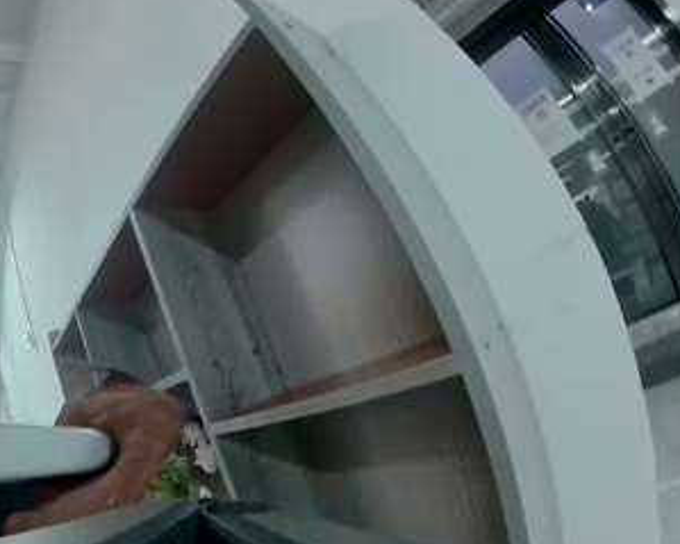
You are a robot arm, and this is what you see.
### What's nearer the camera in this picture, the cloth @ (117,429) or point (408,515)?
the cloth @ (117,429)

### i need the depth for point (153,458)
approximately 0.148 m

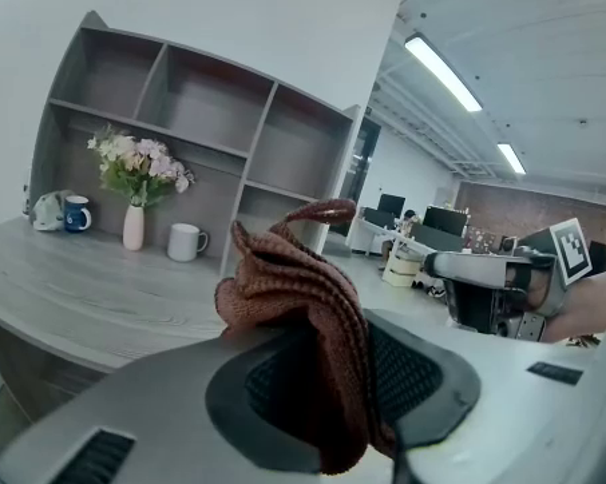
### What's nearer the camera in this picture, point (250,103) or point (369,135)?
point (250,103)

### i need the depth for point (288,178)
approximately 0.665 m

